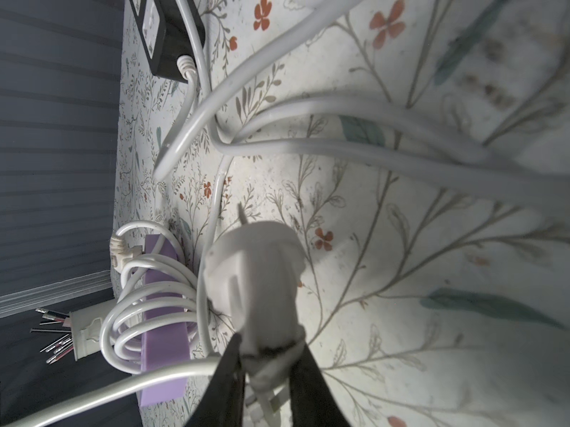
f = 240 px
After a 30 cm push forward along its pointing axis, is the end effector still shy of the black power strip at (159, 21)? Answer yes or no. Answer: no
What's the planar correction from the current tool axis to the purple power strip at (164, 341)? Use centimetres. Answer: left by 8.4 cm, down by 8.5 cm
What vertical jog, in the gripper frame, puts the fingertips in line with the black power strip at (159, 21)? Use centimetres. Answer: up by 12.5 cm
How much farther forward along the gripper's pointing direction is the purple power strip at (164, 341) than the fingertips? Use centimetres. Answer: 6.3 cm
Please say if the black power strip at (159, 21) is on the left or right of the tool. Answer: left
